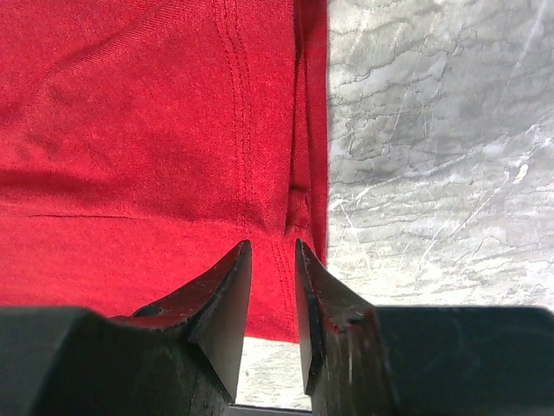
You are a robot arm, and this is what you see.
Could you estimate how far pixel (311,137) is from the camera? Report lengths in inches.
~6.1 inches
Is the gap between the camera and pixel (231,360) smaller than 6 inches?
yes
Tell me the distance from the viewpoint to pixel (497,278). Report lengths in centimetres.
~19.7 centimetres
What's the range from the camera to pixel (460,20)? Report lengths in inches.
~4.8 inches
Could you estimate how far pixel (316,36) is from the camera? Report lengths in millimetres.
~129 millimetres
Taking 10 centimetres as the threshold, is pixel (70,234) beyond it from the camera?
yes
